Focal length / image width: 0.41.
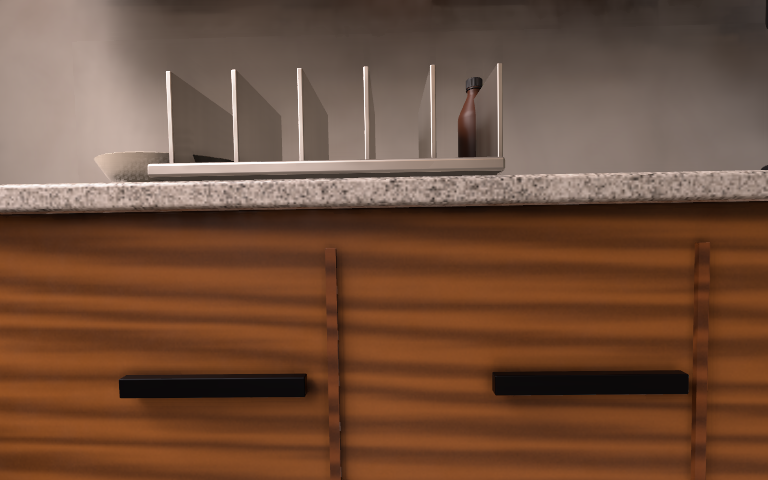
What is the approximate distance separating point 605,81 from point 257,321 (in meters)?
1.275

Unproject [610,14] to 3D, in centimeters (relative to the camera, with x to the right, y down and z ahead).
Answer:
(74.3, -74.0, 109.3)

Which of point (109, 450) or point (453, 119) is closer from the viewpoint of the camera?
point (109, 450)

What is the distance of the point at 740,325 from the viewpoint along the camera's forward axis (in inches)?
19.63

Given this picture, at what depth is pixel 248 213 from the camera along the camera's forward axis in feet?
1.656

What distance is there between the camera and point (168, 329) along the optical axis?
514mm

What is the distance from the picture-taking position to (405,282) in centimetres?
50.5

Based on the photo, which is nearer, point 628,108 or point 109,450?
point 109,450

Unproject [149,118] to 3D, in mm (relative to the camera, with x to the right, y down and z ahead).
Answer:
(-796, -413, 1131)

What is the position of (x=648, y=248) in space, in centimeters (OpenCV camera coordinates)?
(39.4, 1.3, 49.7)

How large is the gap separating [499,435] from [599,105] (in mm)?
1094

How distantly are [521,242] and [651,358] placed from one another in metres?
0.264

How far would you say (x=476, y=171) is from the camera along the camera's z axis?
18.17 inches

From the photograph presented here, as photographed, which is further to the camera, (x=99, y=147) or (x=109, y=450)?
(x=99, y=147)

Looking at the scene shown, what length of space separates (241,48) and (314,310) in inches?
40.74

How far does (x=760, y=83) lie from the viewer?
1093 mm

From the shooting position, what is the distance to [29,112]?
113.8 cm

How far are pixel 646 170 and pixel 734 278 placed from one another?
2.508 feet

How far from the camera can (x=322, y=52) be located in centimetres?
111.3

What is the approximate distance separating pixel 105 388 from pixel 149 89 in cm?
102.4

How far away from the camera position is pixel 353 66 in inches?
43.83
